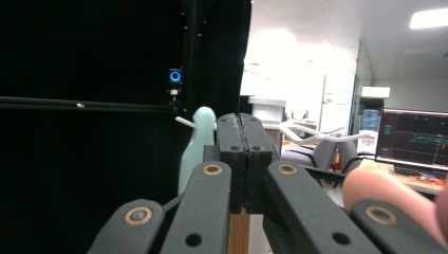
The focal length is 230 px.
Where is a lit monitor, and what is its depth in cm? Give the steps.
Position in the image: (414, 140)
Opposite edges: (411, 162), (415, 111)
Size in the image = √((415 - 411)² + (162 - 111)²) = 51 px
Real size ≈ 31.4 cm
Depth = focal length × real size / size in the image = 230 × 31.4 / 51 = 141.6 cm
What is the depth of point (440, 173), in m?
1.362
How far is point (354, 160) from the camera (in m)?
2.977
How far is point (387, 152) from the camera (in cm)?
147.2
